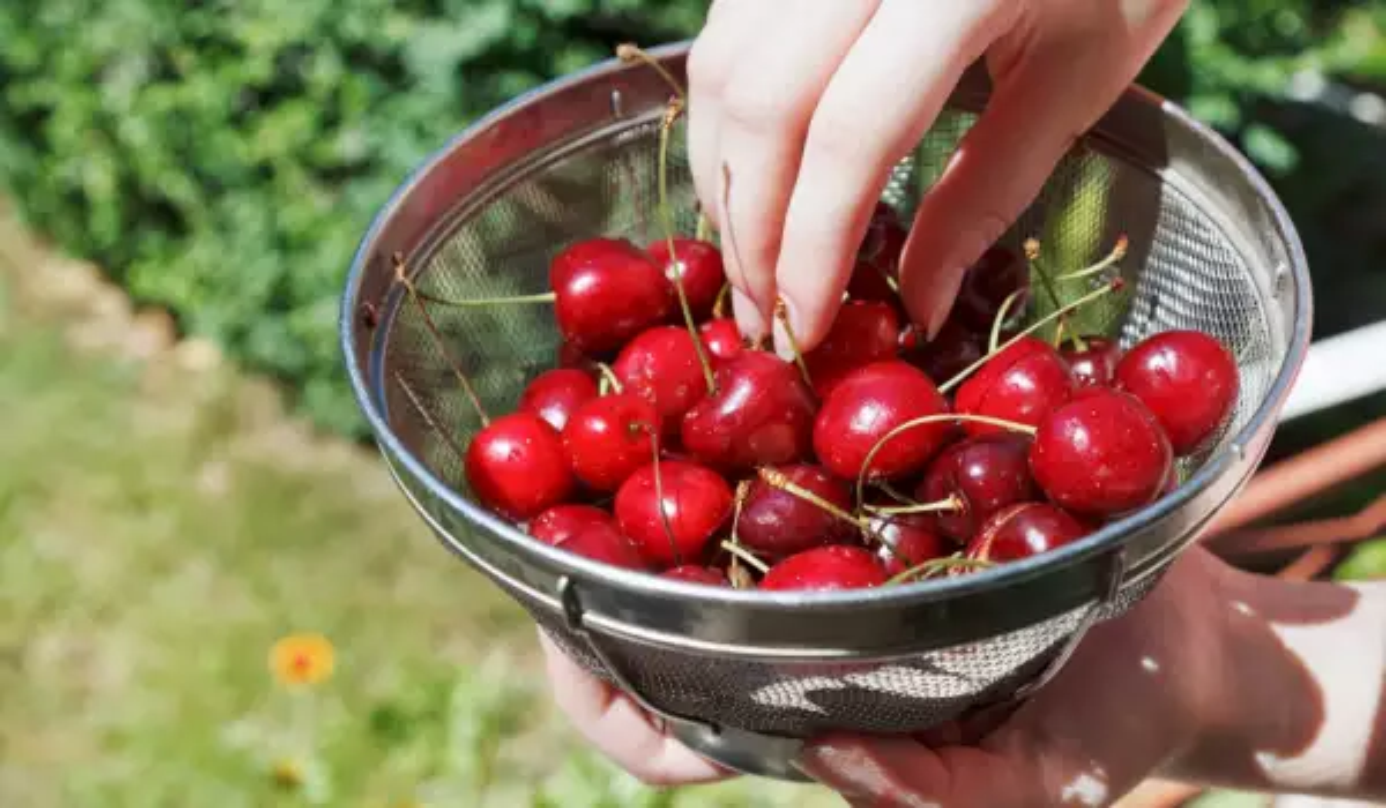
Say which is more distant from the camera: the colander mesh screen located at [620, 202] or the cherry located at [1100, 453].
the colander mesh screen
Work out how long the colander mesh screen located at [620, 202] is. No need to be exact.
18 centimetres
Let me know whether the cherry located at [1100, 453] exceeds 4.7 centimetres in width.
no
